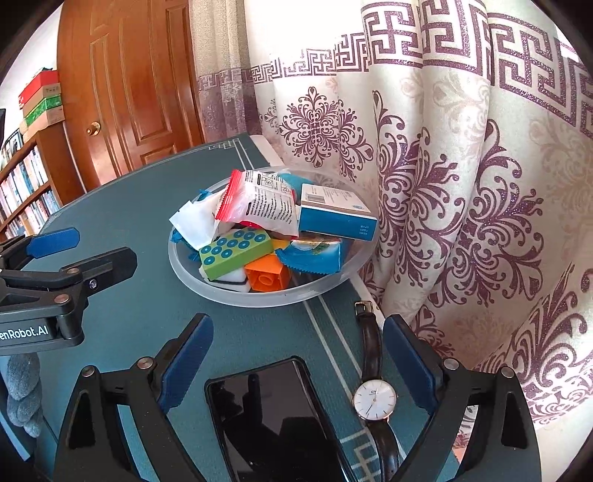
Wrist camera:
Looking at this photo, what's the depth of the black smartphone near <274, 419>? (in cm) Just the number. 11.9
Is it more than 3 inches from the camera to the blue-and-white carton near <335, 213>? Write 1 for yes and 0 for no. 1
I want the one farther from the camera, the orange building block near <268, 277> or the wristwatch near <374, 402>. orange building block
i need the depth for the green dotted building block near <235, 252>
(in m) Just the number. 0.177
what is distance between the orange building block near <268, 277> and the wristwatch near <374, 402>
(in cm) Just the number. 12.8
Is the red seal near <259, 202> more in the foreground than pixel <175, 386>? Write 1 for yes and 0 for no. 0
